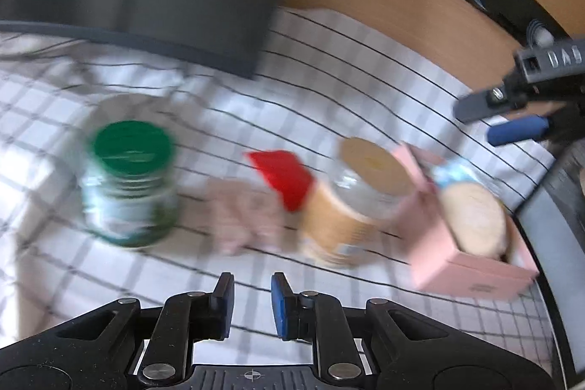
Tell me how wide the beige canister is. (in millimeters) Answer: 63 mm
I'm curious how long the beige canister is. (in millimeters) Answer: 112 mm
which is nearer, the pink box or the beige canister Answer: The beige canister
